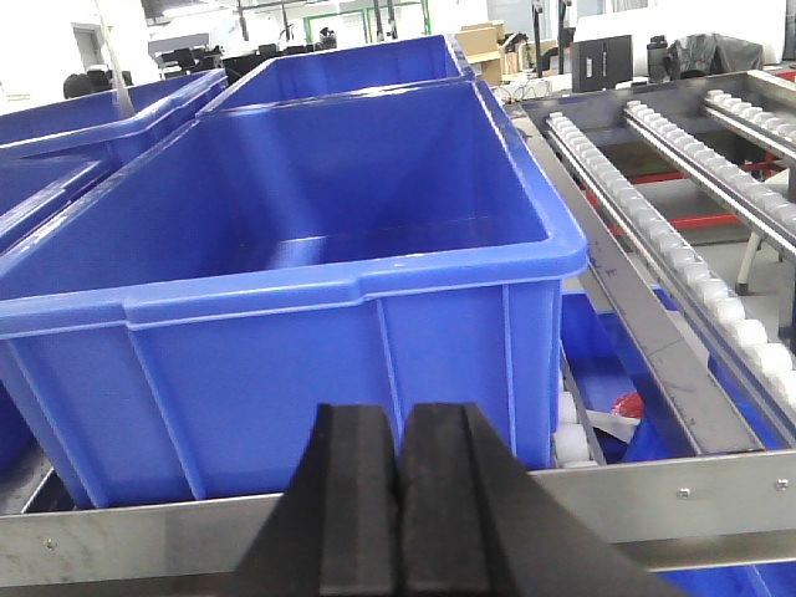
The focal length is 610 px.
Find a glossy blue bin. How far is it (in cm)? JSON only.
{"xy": [432, 59], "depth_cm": 111.9}
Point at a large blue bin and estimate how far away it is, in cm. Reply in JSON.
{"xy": [167, 363], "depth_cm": 35.0}
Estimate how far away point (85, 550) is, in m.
0.397
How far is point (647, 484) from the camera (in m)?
0.381
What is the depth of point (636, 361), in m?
0.478
